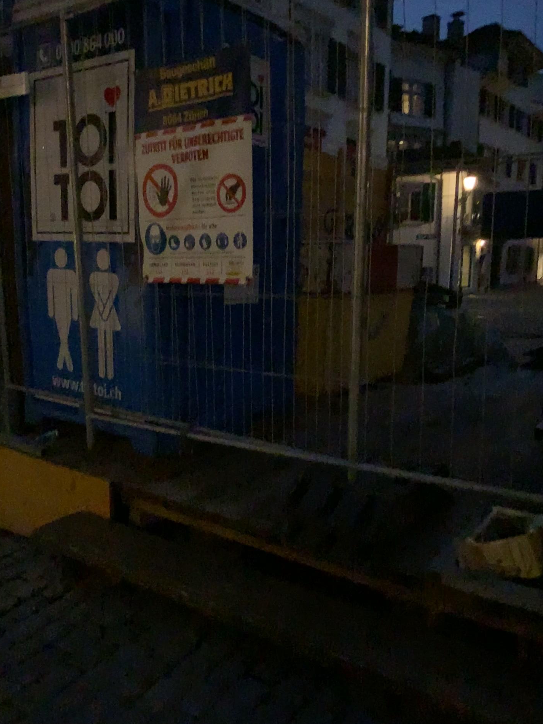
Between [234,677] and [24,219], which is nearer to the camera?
[234,677]

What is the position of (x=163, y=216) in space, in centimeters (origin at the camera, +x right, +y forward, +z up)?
(-45, 254, 60)

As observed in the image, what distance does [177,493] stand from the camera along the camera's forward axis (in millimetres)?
2691

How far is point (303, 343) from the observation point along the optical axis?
7.34ft

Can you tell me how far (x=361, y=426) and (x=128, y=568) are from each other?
108 centimetres

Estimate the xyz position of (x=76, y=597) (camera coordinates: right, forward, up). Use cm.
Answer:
(-84, 264, -101)

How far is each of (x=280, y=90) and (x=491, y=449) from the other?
2.13m

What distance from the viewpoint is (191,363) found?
2711 millimetres

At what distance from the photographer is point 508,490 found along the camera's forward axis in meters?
2.22

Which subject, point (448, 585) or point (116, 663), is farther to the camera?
point (116, 663)

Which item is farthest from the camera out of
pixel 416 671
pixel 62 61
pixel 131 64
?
pixel 62 61

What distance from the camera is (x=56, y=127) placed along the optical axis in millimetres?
3031

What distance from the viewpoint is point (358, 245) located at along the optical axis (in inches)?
80.8

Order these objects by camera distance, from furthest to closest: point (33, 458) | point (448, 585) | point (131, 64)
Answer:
point (33, 458)
point (131, 64)
point (448, 585)

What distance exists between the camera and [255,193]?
331 centimetres

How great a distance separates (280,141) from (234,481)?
1.85m

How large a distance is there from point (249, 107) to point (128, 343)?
1233 mm

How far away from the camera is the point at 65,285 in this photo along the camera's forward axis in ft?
10.3

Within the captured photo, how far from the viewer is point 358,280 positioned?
2082 mm

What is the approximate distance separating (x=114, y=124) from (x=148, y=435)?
4.78ft

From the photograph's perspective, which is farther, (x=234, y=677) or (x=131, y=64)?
(x=131, y=64)

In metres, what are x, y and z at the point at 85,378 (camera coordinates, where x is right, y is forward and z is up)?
(-0.96, 3.15, -0.08)

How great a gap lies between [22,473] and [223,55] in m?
2.34
